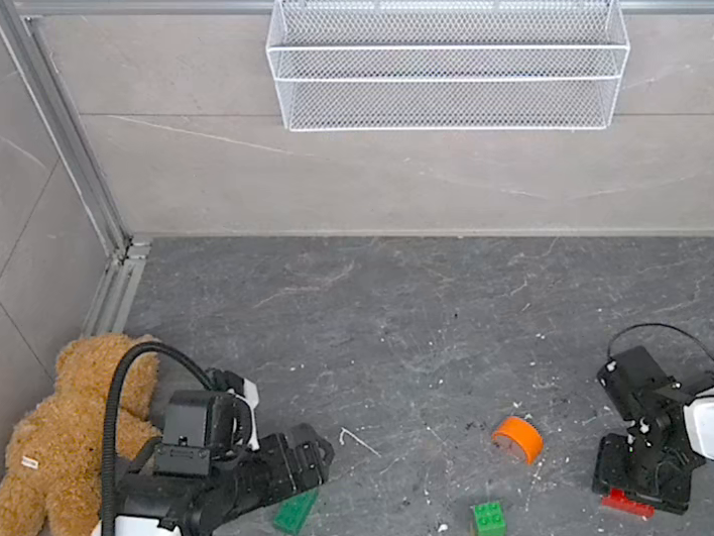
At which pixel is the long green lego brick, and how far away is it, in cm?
(291, 515), 90.7 cm
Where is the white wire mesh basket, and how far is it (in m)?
(330, 75), 0.956 m
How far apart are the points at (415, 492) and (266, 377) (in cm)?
28.2
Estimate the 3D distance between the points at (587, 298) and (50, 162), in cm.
83.3
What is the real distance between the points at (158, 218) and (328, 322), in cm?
36.9
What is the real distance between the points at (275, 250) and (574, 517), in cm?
63.8
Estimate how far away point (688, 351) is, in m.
1.091
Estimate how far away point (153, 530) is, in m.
0.560
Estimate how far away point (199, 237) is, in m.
1.247
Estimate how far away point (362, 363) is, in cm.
107.3
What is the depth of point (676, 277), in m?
1.189
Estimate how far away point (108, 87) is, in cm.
105.3
